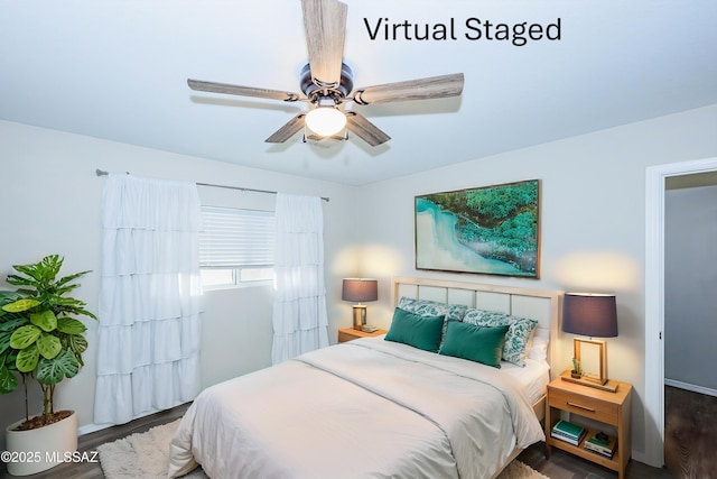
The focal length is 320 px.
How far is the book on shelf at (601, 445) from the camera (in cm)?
230.0
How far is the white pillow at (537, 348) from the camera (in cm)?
274.2
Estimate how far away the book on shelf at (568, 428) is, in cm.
245.7
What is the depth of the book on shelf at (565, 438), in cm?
240.6
